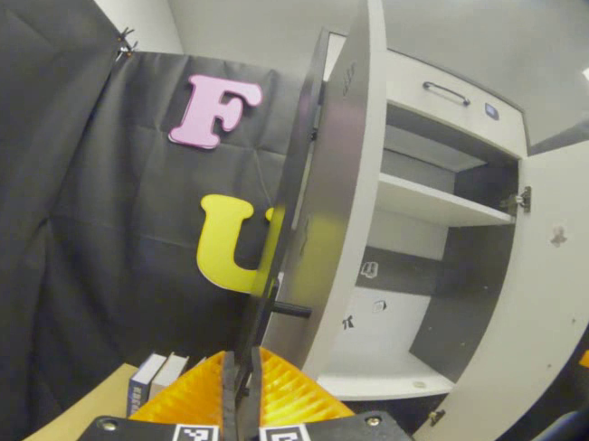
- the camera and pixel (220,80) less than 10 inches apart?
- nope
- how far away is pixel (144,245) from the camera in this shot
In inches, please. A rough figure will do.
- Estimated at 27 inches.
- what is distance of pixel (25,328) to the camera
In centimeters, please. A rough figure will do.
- Roughly 57 centimeters from the viewpoint.
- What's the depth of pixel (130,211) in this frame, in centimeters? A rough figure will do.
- The camera is 69 centimeters from pixel (130,211).
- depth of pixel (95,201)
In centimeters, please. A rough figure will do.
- It's 67 centimeters away.
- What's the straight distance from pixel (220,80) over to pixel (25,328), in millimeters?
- 1131 millimeters
